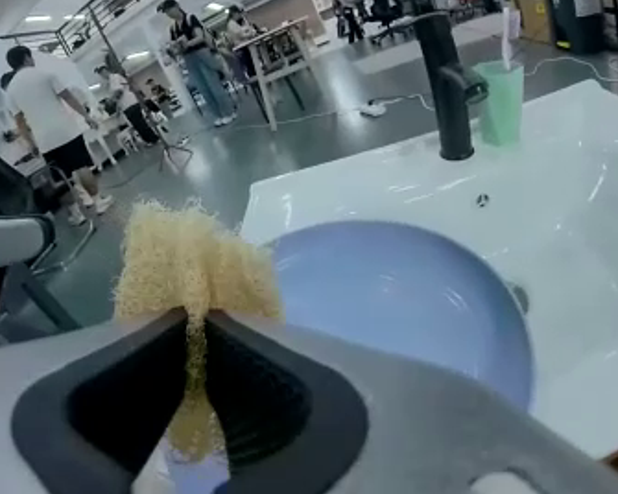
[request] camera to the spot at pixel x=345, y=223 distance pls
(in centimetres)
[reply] about 27.2 centimetres
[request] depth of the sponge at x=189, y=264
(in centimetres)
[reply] about 10.4 centimetres
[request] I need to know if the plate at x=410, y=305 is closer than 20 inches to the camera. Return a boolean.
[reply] true
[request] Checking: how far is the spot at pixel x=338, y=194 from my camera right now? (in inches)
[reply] about 15.0 inches
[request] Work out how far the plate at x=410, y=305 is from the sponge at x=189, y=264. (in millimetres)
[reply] about 174 millimetres
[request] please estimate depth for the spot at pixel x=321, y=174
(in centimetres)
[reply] about 42.0 centimetres
